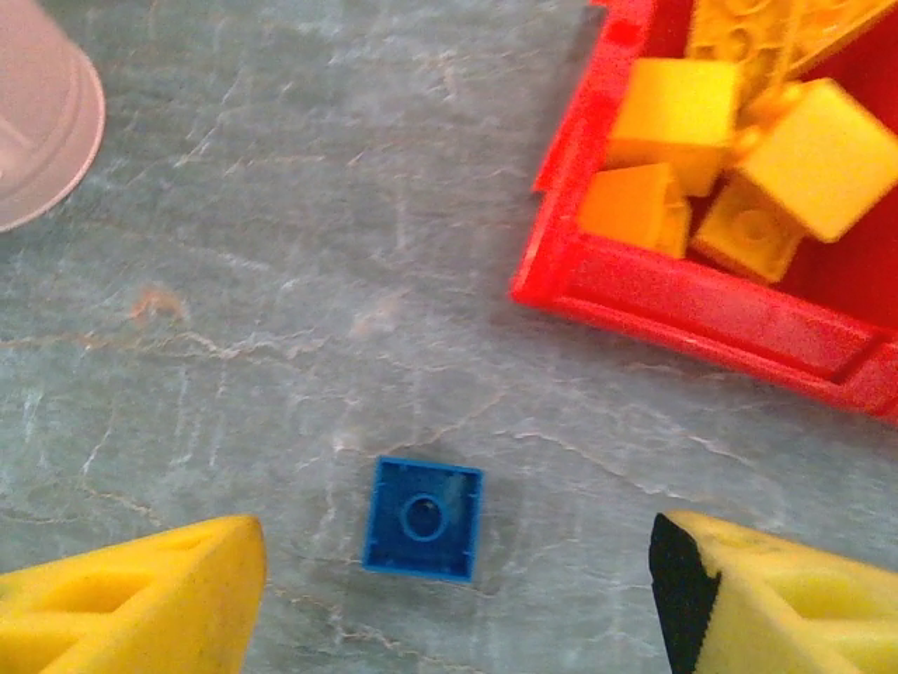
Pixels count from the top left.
Operator: Jaw opening for the single blue brick at pixel [423, 518]? In centimeters, please. Leave out the unit.
Robot: 3.2
